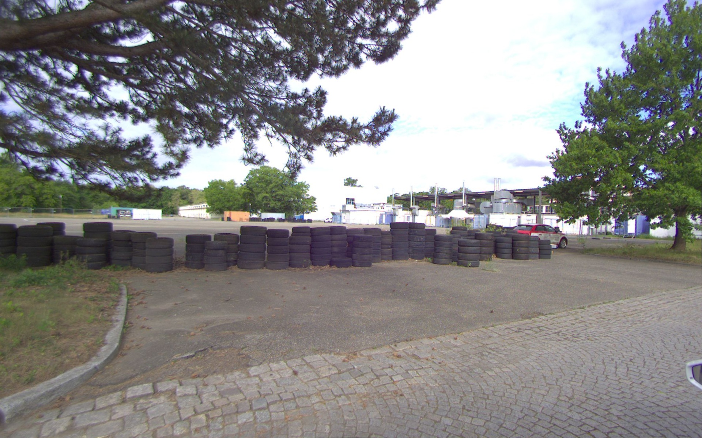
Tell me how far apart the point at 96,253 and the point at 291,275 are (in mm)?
4936

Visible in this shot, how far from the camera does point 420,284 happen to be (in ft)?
25.9

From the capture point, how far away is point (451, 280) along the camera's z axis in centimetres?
850

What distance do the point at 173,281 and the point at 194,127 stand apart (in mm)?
5607

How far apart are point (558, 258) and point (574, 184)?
20.1ft

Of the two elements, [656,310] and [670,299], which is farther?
[670,299]

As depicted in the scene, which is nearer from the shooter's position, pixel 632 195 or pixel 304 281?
pixel 304 281

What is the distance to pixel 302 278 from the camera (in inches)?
328

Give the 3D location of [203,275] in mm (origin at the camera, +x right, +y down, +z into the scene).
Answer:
(-3437, 1193, 8222)

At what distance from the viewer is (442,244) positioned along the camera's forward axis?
38.8ft

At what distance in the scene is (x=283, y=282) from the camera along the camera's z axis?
7.82 metres

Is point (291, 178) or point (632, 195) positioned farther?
point (632, 195)

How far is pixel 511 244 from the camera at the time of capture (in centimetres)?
1511

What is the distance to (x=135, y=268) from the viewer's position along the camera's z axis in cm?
918

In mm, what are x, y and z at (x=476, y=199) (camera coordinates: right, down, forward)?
(25887, -4602, 75923)

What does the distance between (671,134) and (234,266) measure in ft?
58.2

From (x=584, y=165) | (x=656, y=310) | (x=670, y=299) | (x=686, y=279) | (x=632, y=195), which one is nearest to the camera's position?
(x=656, y=310)

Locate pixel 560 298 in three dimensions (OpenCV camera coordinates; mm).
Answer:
(3977, 1428, 6931)

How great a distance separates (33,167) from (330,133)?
25.5 ft

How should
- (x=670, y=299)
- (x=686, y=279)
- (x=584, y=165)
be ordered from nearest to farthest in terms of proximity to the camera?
(x=670, y=299)
(x=686, y=279)
(x=584, y=165)

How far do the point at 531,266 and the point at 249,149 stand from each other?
30.4 feet

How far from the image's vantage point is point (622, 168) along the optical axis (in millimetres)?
17070

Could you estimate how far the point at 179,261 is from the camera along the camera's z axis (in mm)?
10464
